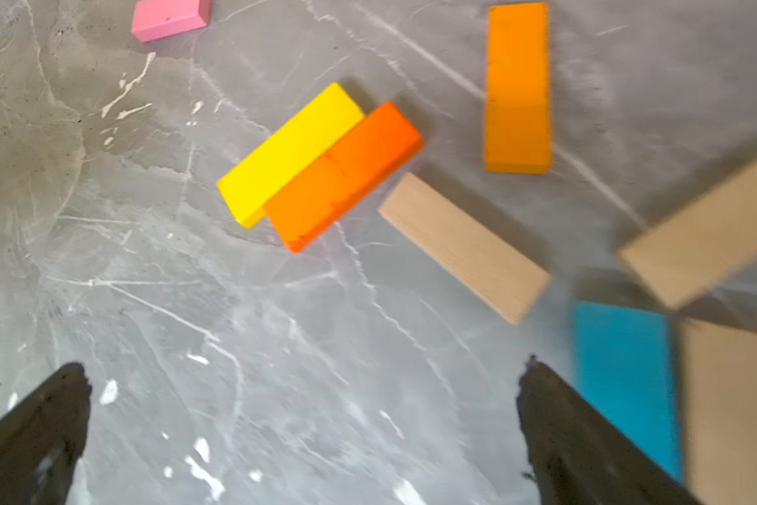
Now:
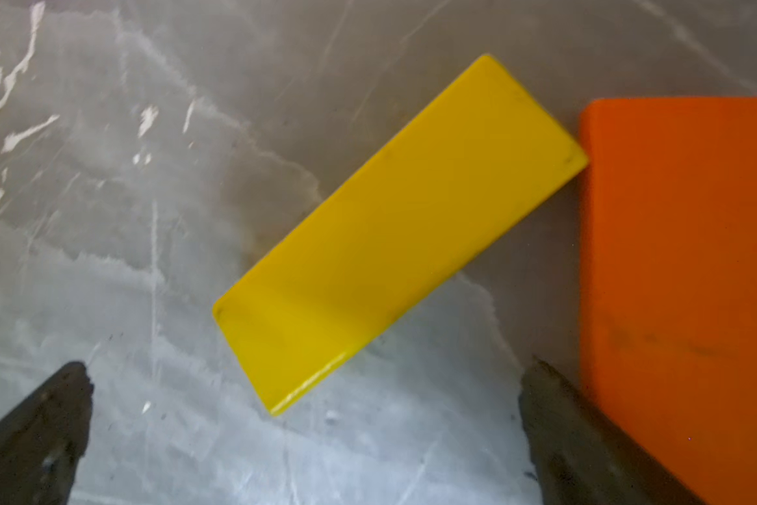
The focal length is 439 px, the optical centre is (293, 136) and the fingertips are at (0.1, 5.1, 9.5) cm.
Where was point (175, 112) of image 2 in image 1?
[211, 104]
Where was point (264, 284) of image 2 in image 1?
[240, 172]
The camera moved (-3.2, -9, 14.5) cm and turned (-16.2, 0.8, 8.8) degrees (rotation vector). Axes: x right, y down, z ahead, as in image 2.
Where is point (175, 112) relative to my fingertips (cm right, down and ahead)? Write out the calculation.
Match in image 1: (211, 104)
Lens distortion: small
With the camera's turn undone = (211, 104) rotated by (16.2, -0.8, -8.8) degrees = (185, -12)
Parallax in y = -12 - 112 = -124 px
Pixels from centre = -12 - 136 = -148 px
Depth = (focal length * move down - pixels from centre * move ahead) / parallax = (439 * (-9) - (-148) * 14.5) / (-124) = (-3951 - (-2146)) / (-124) = -1805 / (-124) = 14.6 cm
Right of the camera = (x - centre x) * depth / focal length = (175 - 293) * 14.6 / 439 = -3.9 cm
Down from the camera = (y - centre y) * depth / focal length = (112 - 136) * 14.6 / 439 = -0.8 cm
Offset = (right, down, depth) - fingertips = (-3.9, -0.8, 14.6) - (0.1, 5.1, 9.5) = (-4.0, -5.9, 5.1) cm
Between the fingers? no
